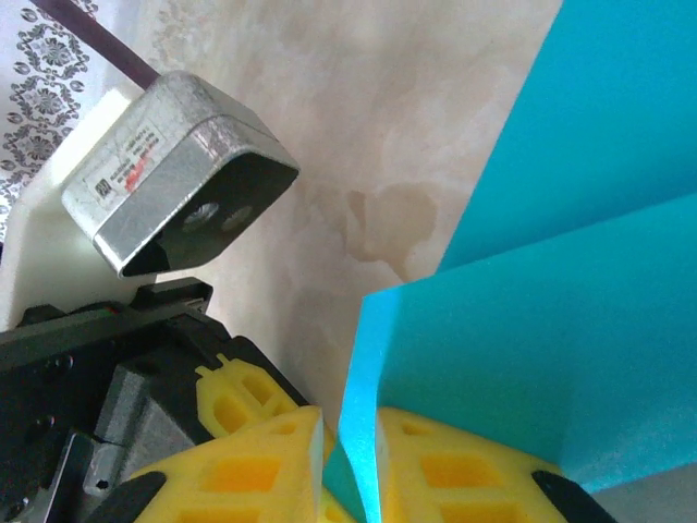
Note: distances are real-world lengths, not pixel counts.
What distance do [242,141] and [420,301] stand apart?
0.153 feet

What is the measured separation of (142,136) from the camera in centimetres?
8.5

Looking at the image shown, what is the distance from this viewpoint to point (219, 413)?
11.1 cm

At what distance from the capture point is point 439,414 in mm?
78

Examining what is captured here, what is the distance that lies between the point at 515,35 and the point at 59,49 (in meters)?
0.60

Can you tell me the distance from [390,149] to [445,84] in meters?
0.02

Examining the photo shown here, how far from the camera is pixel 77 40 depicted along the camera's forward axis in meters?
0.52

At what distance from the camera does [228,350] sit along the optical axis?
0.13 metres

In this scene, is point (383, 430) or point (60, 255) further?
point (60, 255)

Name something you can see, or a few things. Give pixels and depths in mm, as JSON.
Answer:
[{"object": "grey metal block", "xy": [180, 168], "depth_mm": 84}]

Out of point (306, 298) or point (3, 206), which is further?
point (3, 206)

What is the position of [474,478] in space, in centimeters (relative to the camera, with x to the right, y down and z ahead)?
(2.0, 3.5, 6.9)

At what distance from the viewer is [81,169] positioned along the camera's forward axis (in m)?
0.09

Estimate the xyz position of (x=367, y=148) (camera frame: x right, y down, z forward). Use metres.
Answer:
(0.006, -0.038, 0.140)

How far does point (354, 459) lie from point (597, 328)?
0.07 m

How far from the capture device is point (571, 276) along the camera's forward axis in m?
0.06

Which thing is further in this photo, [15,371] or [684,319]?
[15,371]

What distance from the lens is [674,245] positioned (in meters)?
0.05
